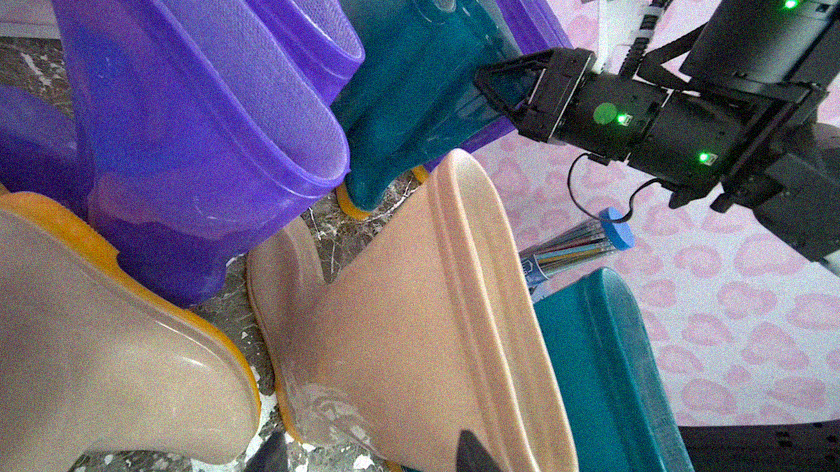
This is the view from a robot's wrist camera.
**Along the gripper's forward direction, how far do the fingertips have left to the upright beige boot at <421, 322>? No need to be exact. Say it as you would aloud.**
eight centimetres

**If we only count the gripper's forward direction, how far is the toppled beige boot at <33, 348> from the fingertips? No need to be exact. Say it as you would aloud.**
seven centimetres

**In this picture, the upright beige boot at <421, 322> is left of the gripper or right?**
right

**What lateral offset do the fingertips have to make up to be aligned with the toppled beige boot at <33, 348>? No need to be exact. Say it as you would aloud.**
left seventeen centimetres

